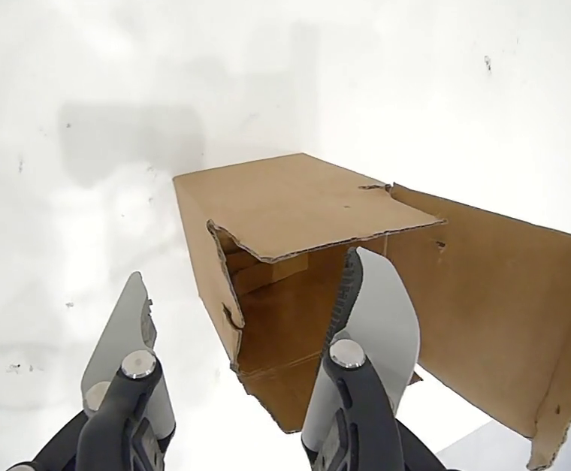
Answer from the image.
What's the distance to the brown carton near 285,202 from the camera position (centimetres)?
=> 14.7 centimetres
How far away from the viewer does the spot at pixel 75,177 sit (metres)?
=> 0.179 metres
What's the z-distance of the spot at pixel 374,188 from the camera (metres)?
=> 0.165 metres
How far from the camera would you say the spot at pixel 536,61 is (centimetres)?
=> 27.2 centimetres
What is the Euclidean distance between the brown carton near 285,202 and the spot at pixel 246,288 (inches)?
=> 3.8 inches
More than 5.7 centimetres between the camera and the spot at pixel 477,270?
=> yes
